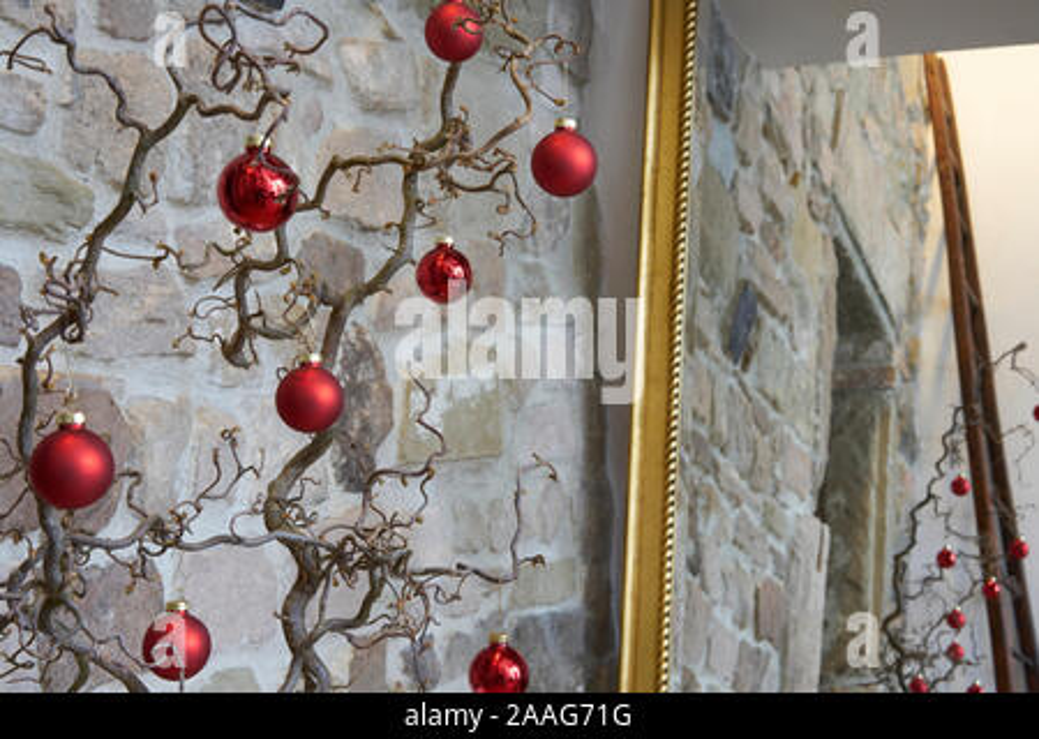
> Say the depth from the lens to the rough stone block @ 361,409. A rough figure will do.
219 centimeters.
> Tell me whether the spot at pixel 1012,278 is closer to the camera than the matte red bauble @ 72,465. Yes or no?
No.
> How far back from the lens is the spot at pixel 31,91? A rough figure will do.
183 centimeters.
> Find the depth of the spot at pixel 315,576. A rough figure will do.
Looks like 170 centimeters.
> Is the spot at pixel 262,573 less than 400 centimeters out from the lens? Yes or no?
Yes.
